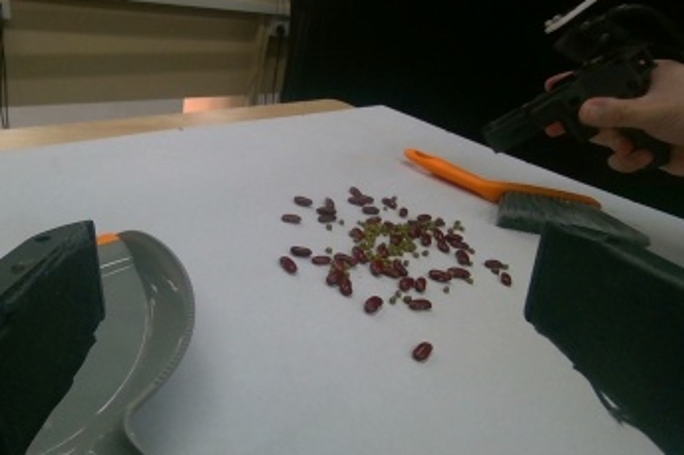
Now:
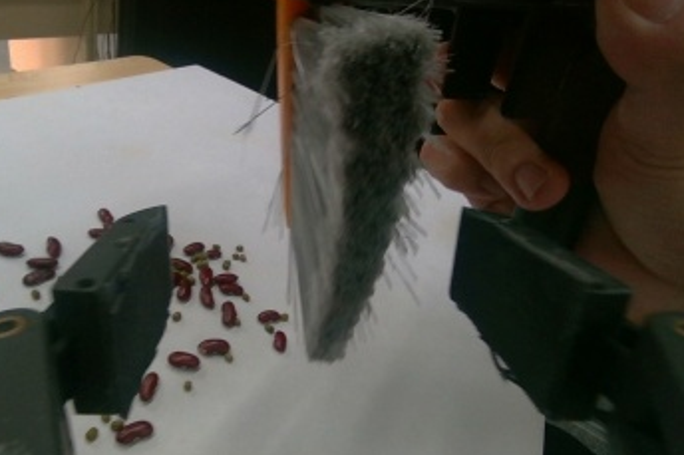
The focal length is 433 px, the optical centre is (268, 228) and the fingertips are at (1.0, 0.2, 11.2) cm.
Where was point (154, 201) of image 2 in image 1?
[386, 188]
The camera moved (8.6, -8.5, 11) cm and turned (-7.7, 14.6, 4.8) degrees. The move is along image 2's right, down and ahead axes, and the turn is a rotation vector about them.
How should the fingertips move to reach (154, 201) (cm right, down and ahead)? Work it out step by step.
Match in image 1: (386, 188)
Lens distortion: small
Corrected for the turn = (386, 188) rotated by (7.7, -14.6, -4.8) degrees = (268, 125)
Parallax in x = 268 − 154 = 114 px
Pixels from centre = 268 − 268 = 0 px
Depth = (focal length × move right − pixels from centre × move ahead) ÷ parallax = (433 × 8.6 − 0 × 11) ÷ 114 = (3723.8 − 0) ÷ 114 = 3723.8 ÷ 114 = 32.7 cm
Right of the camera = (x − centre x) × depth ÷ focal length = (154 − 268) × 32.7 ÷ 433 = -8.6 cm
Down from the camera = (y − centre y) × depth ÷ focal length = (201 − 228) × 32.7 ÷ 433 = -2.0 cm
From the fingertips = (right, down, depth) − fingertips = (-8.6, -2.0, 32.7) − (1.0, 0.2, 11.2) = (-9.6, -2.2, 21.5) cm
Would closing now pinch that exact spot? no
